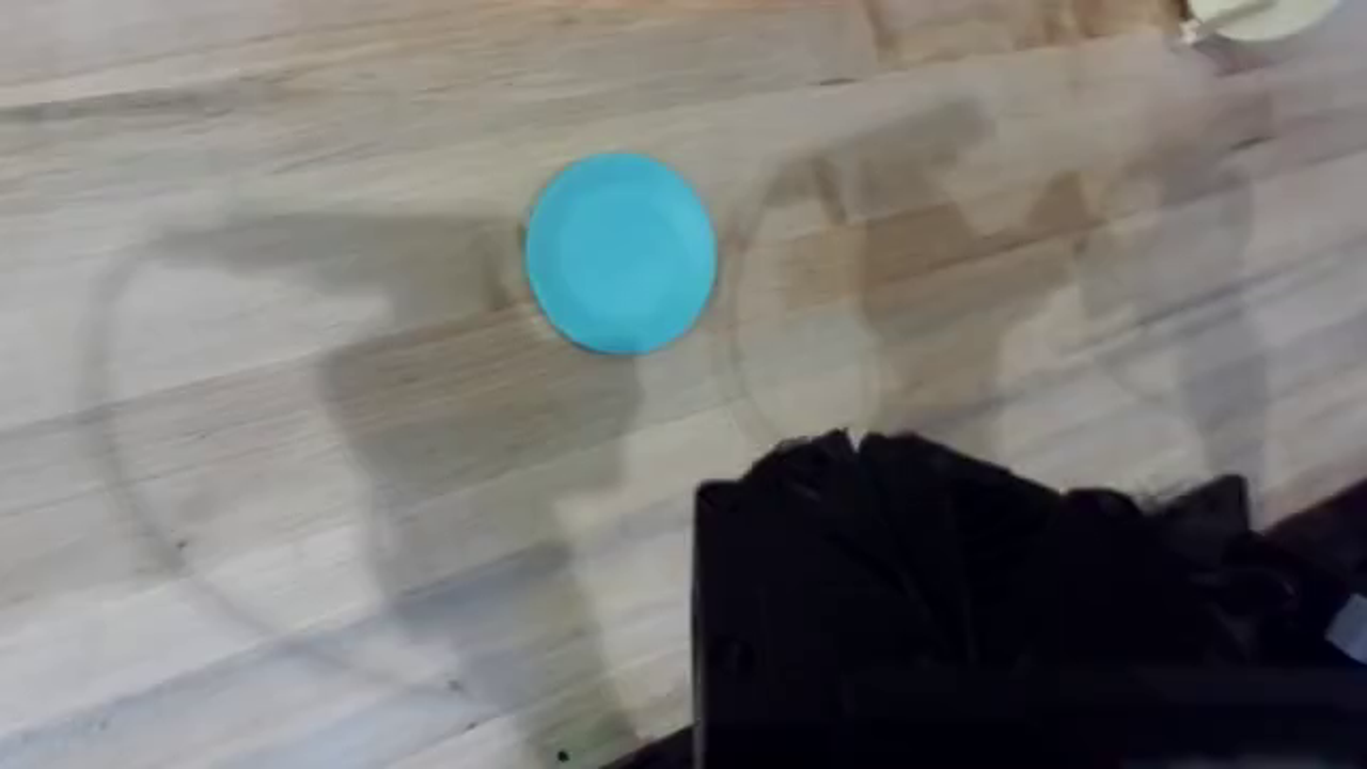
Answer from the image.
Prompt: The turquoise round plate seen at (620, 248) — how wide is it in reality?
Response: 0.113 metres

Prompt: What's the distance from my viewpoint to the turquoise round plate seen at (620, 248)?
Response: 0.453 metres

